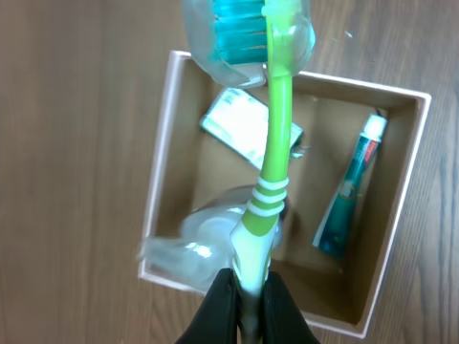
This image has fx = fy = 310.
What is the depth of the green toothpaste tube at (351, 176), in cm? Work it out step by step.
Actual size ≈ 14.6 cm
Endpoints: (326, 252), (372, 114)
Apparent size = sqrt((372 - 326)^2 + (252 - 114)^2) = 145 px
Distance from the camera = focal length * actual size / apparent size = 310 * 14.6 / 145 = 31.2 cm
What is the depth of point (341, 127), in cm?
31.8
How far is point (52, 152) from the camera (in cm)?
38.4
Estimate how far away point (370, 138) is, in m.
0.295
